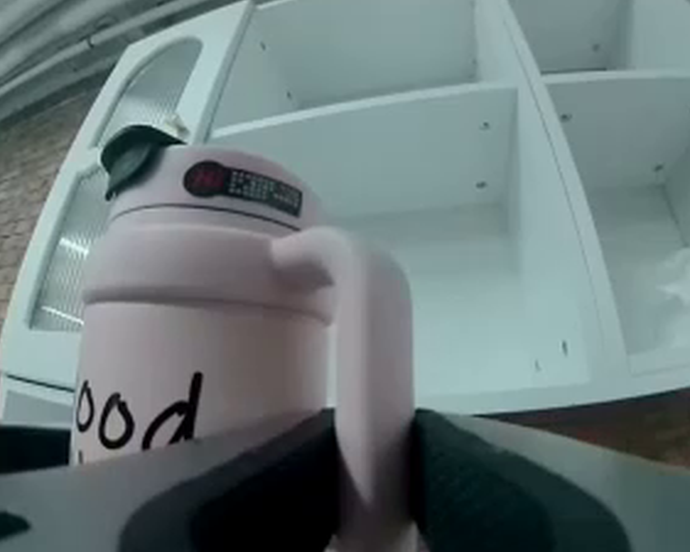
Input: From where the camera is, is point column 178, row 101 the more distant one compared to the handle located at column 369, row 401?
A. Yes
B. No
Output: A
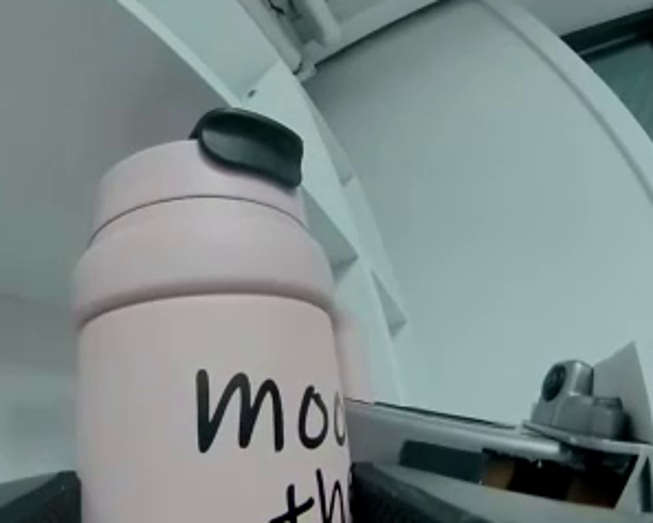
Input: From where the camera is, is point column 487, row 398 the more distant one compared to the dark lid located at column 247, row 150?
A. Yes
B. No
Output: A
